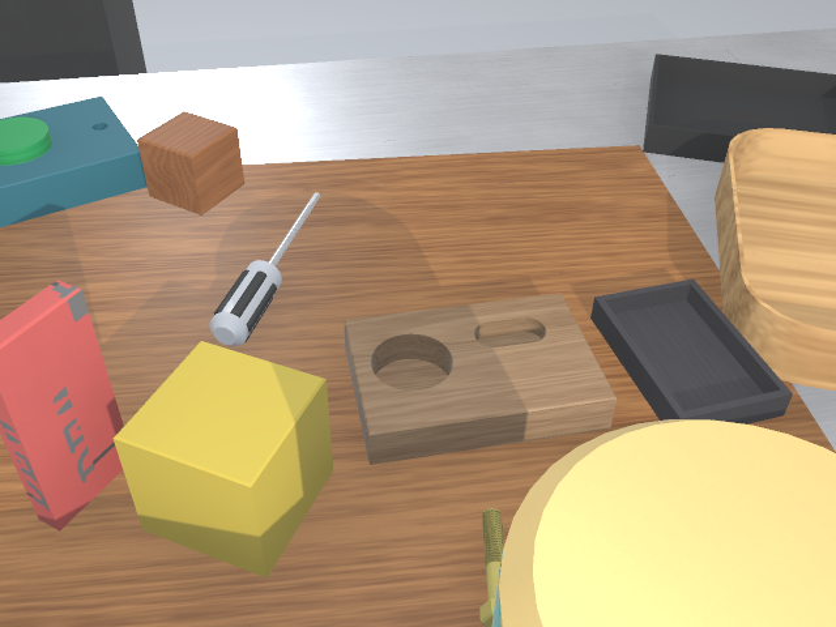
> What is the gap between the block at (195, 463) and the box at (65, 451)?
1.9 centimeters.
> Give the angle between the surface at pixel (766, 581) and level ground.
0 deg.
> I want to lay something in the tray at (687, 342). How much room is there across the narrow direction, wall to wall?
3.7 centimeters.
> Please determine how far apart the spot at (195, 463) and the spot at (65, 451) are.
5.0 centimeters.
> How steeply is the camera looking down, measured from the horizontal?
40 deg.
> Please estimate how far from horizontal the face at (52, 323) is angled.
90 deg.
